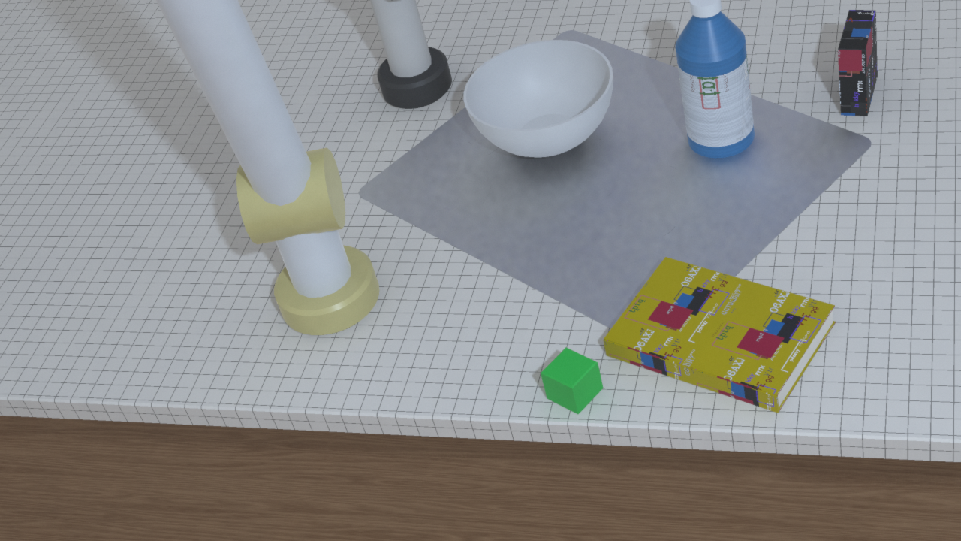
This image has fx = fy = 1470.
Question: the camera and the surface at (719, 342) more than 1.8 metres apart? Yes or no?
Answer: no

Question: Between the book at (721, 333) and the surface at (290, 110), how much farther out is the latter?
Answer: 0.44 metres

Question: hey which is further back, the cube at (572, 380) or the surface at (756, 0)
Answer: the surface at (756, 0)

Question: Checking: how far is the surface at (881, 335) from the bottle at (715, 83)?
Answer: 0.32 metres

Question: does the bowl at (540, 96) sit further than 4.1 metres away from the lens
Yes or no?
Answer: no

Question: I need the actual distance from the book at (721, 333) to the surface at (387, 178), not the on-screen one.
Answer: 0.47 metres

